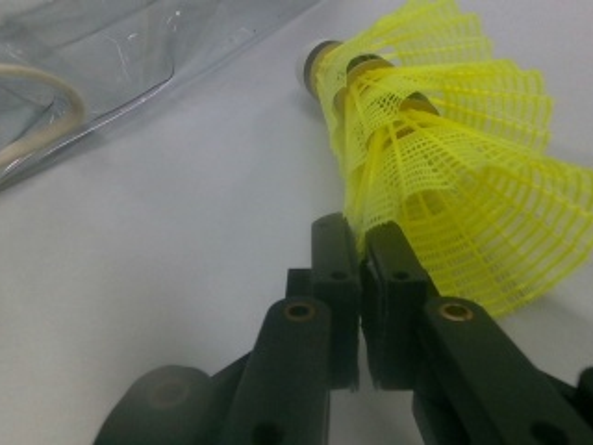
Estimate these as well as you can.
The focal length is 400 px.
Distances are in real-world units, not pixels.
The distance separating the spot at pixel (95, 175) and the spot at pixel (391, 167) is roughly 6.0 in.
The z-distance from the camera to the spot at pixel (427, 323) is 2.6 in.
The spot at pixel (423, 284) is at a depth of 2.8 in.
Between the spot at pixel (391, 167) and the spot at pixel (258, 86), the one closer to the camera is the spot at pixel (391, 167).
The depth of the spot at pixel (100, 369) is 5.3 in.
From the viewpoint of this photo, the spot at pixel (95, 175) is 7.6 in away.
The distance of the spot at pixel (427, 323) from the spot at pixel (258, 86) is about 6.8 in.
